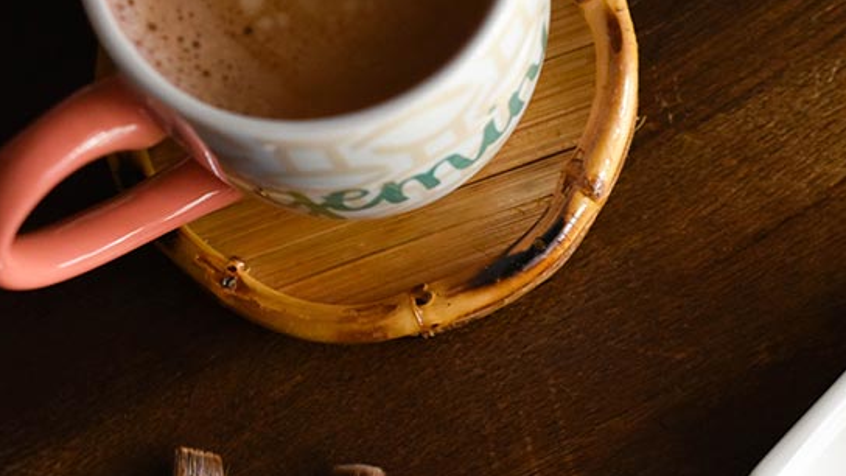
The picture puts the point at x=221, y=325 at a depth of 0.523m.
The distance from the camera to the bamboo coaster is 0.508m.
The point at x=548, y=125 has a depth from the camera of 0.508m.
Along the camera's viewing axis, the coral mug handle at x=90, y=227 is 0.463m out.
